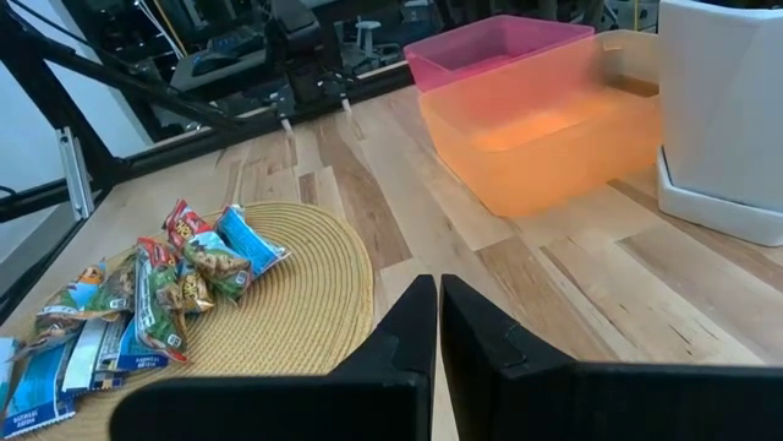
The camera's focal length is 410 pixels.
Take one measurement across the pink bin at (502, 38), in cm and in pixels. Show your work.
Physical span: about 21.3 cm
Edge pixels: (411, 70), (553, 22)
Span in the image = sqrt((553 - 411)^2 + (70 - 22)^2) = 150 px
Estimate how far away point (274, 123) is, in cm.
68.6
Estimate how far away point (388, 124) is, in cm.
57.5
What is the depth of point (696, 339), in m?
0.21
